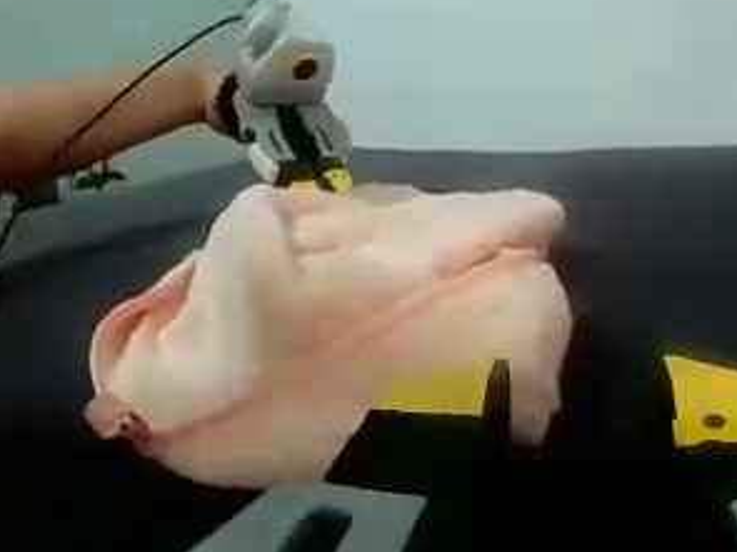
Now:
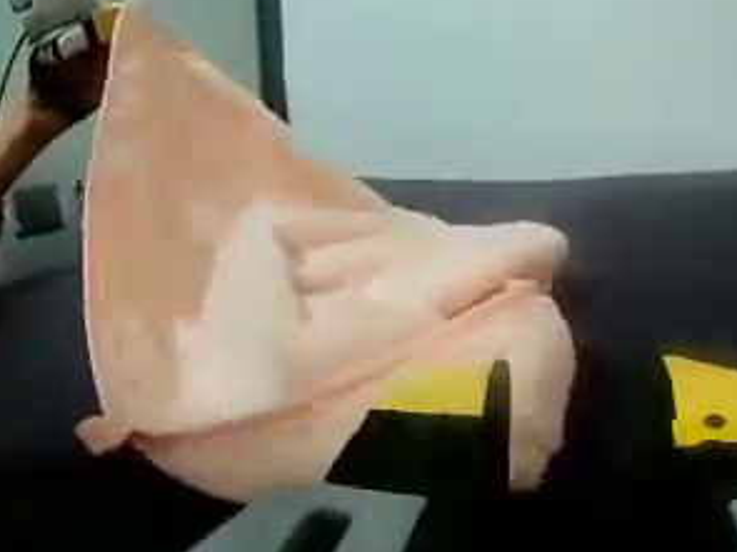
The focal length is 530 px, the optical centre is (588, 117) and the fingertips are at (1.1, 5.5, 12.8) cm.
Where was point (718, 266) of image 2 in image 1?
[712, 241]
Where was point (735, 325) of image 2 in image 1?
[736, 300]
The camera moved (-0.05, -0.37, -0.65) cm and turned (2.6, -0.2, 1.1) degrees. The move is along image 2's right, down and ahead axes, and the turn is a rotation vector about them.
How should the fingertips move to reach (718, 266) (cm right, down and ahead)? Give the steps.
Match in image 1: (712, 241)
Lens distortion: small
Corrected for the turn = (712, 241) rotated by (-2.6, 0.2, -1.1) degrees = (718, 264)
Parallax in y = 264 − 266 = -2 px, too small to triangulate
Estimated depth ≈ 28.7 cm
Right of the camera ≈ 7.4 cm
Down from the camera ≈ 8.5 cm
Offset = (right, down, depth) − fingertips = (7.4, 8.5, 28.7) − (1.1, 5.5, 12.8) = (6.3, 3.0, 15.9) cm
Between the fingers? no
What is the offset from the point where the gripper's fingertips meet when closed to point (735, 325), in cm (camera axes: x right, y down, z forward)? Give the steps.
Match in image 1: (736, 300)
Lens distortion: too large to triangulate
Estimated depth ≈ 20.8 cm
Right of the camera ≈ 6.3 cm
Down from the camera ≈ 8.9 cm
Offset = (right, down, depth) − fingertips = (6.3, 8.9, 20.8) − (1.1, 5.5, 12.8) = (5.2, 3.4, 8.0) cm
Between the fingers? no
